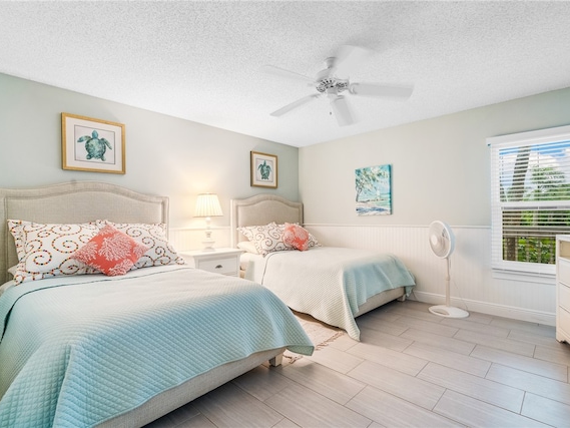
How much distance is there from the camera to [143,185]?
332cm

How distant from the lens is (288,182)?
194 inches

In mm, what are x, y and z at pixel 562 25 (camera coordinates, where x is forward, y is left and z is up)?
(1768, -1732, 1175)

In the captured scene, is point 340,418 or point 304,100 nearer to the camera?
point 340,418

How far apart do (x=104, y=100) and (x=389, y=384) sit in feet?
11.6

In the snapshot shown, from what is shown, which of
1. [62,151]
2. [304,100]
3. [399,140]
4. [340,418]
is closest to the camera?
[340,418]

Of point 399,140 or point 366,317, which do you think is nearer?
point 366,317

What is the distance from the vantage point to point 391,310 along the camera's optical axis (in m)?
3.35

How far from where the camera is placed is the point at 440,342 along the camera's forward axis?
248 cm

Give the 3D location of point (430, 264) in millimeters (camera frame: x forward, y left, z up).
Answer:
(3558, -1788, -615)

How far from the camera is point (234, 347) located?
1.77 m

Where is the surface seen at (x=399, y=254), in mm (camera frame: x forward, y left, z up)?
(3841, -1511, -528)

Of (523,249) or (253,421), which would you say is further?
(523,249)

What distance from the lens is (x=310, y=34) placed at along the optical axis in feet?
6.25

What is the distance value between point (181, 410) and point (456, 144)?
142 inches

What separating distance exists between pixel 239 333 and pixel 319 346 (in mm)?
955

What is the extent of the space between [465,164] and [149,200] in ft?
11.6

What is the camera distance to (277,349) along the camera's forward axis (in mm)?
2067

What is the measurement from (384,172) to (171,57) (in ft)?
9.35

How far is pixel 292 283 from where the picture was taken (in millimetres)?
3148

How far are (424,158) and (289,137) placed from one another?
191cm

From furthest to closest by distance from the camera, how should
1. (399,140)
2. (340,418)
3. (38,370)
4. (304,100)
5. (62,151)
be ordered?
(399,140) → (62,151) → (304,100) → (340,418) → (38,370)

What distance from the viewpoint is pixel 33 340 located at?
1.39m
